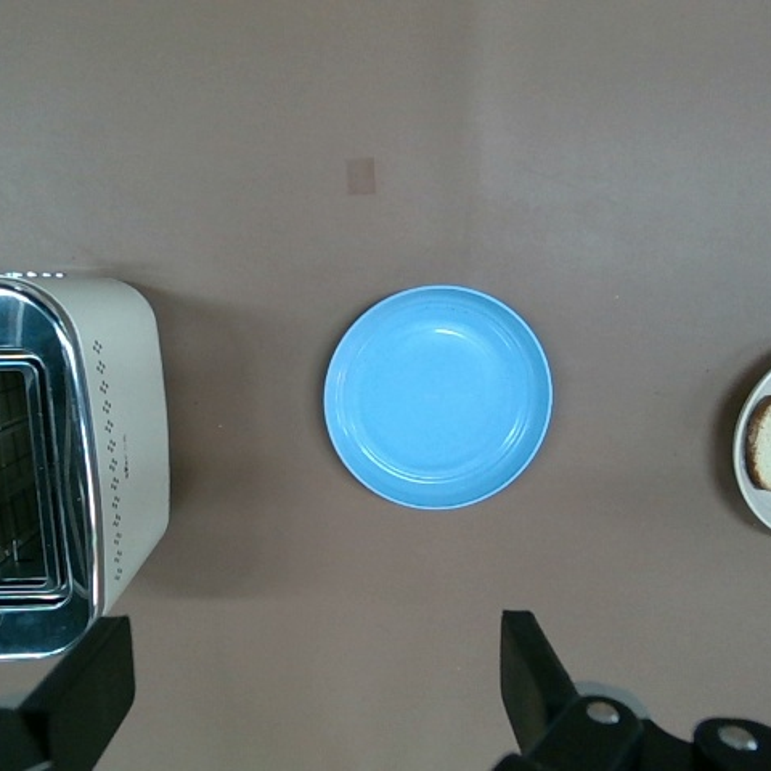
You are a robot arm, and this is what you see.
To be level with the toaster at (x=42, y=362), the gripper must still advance 0.207 meters.
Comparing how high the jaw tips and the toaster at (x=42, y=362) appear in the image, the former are lower.
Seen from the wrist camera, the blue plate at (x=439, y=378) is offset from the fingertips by 0.079 meters right.
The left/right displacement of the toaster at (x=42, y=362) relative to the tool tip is 0.177 meters left.
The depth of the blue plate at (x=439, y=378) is 0.550 meters.
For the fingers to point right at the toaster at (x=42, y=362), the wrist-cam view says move up.
